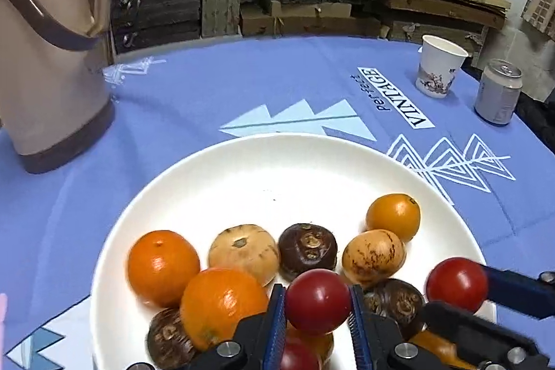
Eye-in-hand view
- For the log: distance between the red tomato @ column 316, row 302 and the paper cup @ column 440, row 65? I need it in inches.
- 16.0 inches.
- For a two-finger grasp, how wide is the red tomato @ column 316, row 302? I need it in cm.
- 2.5 centimetres.
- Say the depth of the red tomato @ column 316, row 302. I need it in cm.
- 10.7 centimetres.
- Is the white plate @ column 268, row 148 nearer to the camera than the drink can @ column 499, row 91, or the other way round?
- The white plate.
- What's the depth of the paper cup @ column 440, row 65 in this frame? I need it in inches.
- 14.6 inches.
